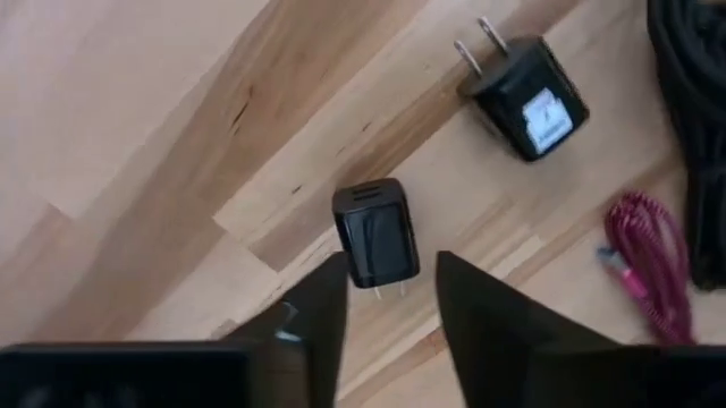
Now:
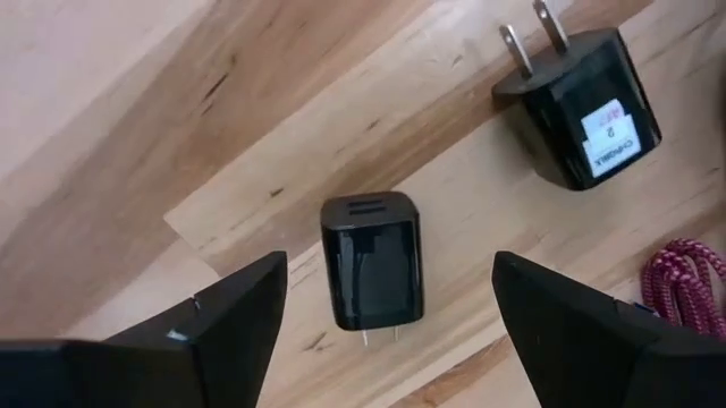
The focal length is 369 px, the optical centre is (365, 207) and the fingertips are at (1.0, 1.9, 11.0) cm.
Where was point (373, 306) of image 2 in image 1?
[383, 268]
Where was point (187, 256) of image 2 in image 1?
[234, 246]
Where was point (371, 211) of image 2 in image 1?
[370, 196]
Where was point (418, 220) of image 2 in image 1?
[405, 201]
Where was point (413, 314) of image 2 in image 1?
[412, 272]
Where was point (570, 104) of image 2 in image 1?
[513, 97]
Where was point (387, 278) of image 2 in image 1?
[387, 244]
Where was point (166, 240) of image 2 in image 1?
[216, 235]
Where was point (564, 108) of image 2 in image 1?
[509, 100]
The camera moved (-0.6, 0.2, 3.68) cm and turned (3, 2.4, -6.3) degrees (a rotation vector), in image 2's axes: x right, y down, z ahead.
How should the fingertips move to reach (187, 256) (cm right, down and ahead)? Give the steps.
In image 1: (234, 246)
Lens distortion: small
With the camera's turn undone = (234, 246) rotated by (-3, -2.4, 6.3) degrees = (211, 251)
Shift in x = 211 - 187 = 24 px
Pixels from centre = 211 - 365 = -154 px
Depth = (focal length * move right - pixels from centre * move ahead) / shift = (369 * (-0.6) - (-154) * 3.68) / 24 = (-221.4 - (-566.72)) / 24 = 345.32 / 24 = 14.4 cm
Right of the camera = (x - centre x) * depth / focal length = (187 - 365) * 14.4 / 369 = -6.9 cm
Down from the camera = (y - centre y) * depth / focal length = (256 - 207) * 14.4 / 369 = 1.9 cm
From the fingertips = (right, down, depth) - fingertips = (-6.9, 1.9, 14.4) - (1.0, 1.9, 11.0) = (-7.9, 0.0, 3.4) cm
Between the fingers? no
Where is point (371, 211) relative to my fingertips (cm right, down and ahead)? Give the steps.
In image 1: (370, 196)
Lens distortion: small
With the camera's turn undone = (370, 196) rotated by (-3, -2.4, 6.3) degrees = (355, 215)
Shift in x = 355 - 371 = -16 px
Pixels from centre = 355 - 365 = -10 px
Depth = (focal length * move right - pixels from centre * move ahead) / shift = (369 * (-0.6) - (-10) * 3.68) / (-16) = (-221.4 - (-36.8)) / (-16) = -184.6 / (-16) = 11.5 cm
Right of the camera = (x - centre x) * depth / focal length = (371 - 365) * 11.5 / 369 = 0.2 cm
Down from the camera = (y - centre y) * depth / focal length = (211 - 207) * 11.5 / 369 = 0.1 cm
From the fingertips = (right, down, depth) - fingertips = (0.2, 0.1, 11.5) - (1.0, 1.9, 11.0) = (-0.8, -1.8, 0.5) cm
Between the fingers? maybe
